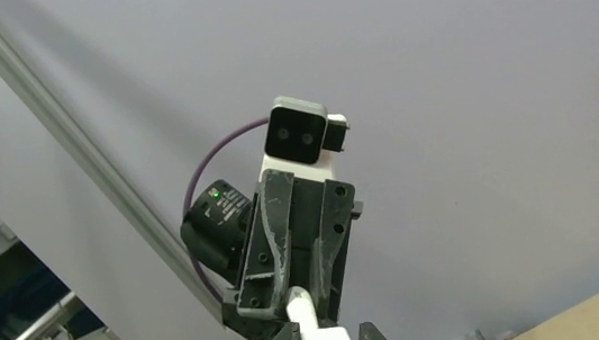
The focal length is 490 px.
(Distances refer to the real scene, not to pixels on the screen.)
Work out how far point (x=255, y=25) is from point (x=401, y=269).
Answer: The distance is about 40.8 cm.
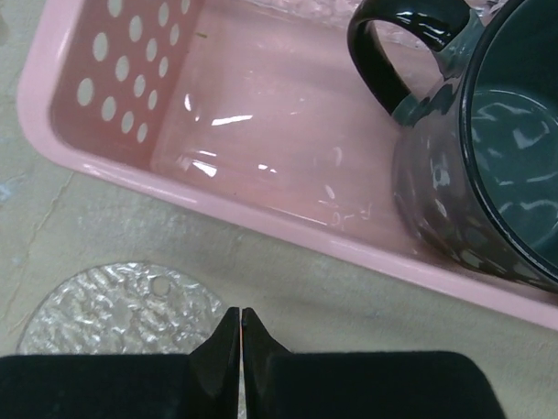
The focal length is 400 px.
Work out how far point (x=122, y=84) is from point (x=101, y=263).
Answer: The distance is about 8.9 cm.
